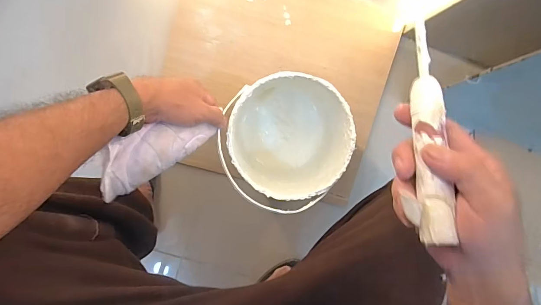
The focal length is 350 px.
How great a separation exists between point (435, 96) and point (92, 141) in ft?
0.92

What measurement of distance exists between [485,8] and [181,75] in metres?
0.50

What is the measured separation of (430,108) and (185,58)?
496 millimetres

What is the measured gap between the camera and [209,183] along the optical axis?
2.204ft

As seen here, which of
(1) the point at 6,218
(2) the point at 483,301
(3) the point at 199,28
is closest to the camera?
(1) the point at 6,218

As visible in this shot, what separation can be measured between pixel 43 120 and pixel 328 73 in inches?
20.64

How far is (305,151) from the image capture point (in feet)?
2.17

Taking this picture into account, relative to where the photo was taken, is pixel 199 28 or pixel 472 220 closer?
pixel 472 220

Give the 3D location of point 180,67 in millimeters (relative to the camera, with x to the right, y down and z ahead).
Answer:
(-167, -158, 643)

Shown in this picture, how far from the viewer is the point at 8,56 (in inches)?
25.41

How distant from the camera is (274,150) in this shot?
0.65 meters

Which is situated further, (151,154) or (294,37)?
(294,37)

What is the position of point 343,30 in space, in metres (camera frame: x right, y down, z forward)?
(0.138, -0.232, 0.657)

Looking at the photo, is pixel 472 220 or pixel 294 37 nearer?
pixel 472 220

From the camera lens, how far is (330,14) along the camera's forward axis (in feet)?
2.14

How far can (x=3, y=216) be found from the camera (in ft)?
0.73

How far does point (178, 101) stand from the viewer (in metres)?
0.37

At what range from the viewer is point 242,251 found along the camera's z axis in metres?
0.67

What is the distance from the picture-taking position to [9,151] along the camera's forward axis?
0.743 feet

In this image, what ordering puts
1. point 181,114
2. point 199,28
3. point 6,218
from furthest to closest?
point 199,28 → point 181,114 → point 6,218

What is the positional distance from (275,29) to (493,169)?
1.647 feet

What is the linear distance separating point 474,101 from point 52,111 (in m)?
0.88

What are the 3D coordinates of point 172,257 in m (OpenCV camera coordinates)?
(-0.201, 0.215, 0.708)
